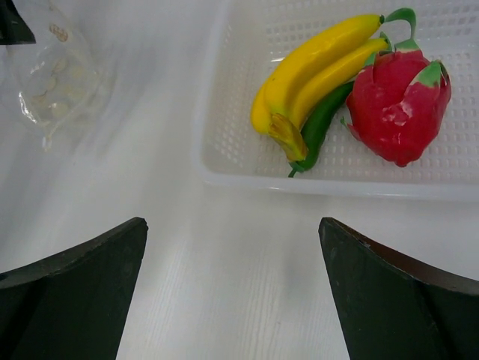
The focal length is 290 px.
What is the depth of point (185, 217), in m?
0.40
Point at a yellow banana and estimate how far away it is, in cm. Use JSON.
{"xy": [338, 40], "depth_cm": 33.0}
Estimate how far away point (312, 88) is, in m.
0.36
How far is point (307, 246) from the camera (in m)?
0.34
